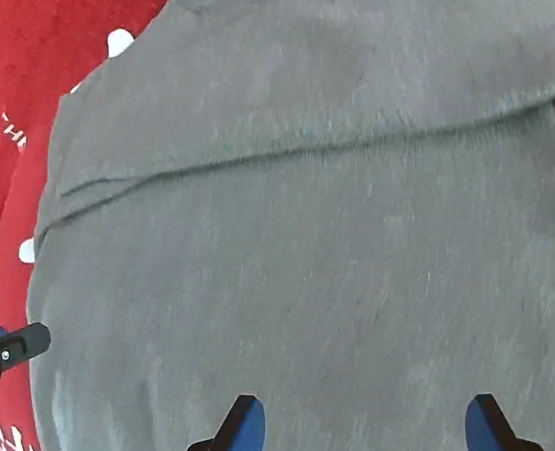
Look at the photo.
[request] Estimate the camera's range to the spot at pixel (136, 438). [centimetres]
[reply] About 24.4 centimetres
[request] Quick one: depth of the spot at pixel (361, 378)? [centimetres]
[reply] About 18.5 centimetres
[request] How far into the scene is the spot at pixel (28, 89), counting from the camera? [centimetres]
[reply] About 49.2 centimetres
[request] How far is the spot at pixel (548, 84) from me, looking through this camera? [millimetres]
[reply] About 165 millimetres
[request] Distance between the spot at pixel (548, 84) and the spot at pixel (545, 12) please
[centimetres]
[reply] About 6.7 centimetres
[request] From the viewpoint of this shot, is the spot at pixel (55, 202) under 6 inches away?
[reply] No
